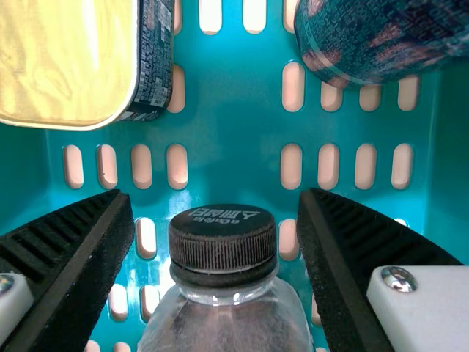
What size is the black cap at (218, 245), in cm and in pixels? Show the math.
Physical span: about 3.7 cm
Opposite edges: (169, 248), (275, 243)
Span in the image = sqrt((275 - 169)^2 + (248 - 243)^2) = 106 px
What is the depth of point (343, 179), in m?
0.141
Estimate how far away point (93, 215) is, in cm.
10.1
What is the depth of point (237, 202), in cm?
14.4
